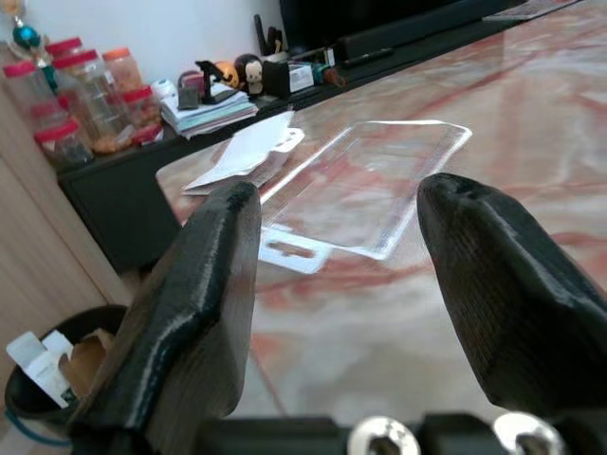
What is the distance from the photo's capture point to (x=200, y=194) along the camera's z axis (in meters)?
0.349

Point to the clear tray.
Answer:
[365, 185]

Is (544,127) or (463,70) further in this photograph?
(463,70)

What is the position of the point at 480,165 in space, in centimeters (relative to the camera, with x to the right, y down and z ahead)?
(13.8, -4.2, 29.2)

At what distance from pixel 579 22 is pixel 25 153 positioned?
44.41 inches

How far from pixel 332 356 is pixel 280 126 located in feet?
0.797

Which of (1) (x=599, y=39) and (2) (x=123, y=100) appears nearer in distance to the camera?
(1) (x=599, y=39)

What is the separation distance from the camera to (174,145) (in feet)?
3.499

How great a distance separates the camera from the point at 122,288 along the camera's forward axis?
112.9cm

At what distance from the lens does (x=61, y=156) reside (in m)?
0.997

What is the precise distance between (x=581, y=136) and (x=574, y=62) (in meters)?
0.208

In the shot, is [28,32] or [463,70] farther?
[28,32]

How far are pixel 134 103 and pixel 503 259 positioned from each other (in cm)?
126.6

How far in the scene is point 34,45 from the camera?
3.805 ft

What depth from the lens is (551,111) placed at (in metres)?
0.344

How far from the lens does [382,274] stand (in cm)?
21.6

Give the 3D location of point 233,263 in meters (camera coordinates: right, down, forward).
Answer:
(-0.011, 0.007, 0.064)

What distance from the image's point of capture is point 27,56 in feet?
3.820
